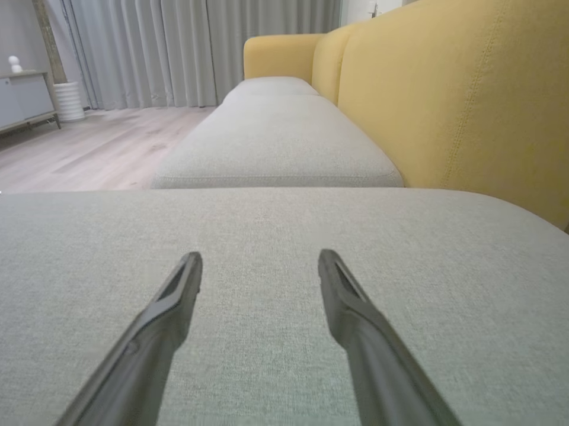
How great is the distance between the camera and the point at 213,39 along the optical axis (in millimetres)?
3285

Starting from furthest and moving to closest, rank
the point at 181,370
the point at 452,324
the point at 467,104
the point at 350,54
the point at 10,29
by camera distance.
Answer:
the point at 10,29
the point at 350,54
the point at 467,104
the point at 452,324
the point at 181,370

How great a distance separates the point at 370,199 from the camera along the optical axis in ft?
1.34

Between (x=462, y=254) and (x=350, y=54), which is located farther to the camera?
(x=350, y=54)

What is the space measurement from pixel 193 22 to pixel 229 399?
3828mm

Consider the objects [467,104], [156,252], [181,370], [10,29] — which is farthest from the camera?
[10,29]

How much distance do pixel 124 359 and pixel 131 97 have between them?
415.0 cm

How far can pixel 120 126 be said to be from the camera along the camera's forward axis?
264.8cm

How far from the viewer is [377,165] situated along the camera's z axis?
0.64 m

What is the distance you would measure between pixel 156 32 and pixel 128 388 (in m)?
4.00

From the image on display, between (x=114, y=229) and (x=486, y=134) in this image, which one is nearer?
(x=114, y=229)

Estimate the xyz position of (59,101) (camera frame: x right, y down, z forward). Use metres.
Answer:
(-2.169, -1.089, 2.670)

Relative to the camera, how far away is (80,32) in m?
3.15

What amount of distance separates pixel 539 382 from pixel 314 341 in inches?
5.45

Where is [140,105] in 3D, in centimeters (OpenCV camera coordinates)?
(-176.5, -133.1, 353.0)

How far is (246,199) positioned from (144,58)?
375.6 cm

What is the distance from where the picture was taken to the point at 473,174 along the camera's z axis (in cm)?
55.9

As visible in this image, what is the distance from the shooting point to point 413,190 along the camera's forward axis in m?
0.46

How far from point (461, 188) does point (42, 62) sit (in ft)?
12.30

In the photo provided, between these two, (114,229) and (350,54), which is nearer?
(114,229)

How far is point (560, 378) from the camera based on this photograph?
0.18 metres

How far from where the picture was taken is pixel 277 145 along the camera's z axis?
0.69m

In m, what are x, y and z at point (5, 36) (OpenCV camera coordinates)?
(-2.394, -1.543, 2.308)
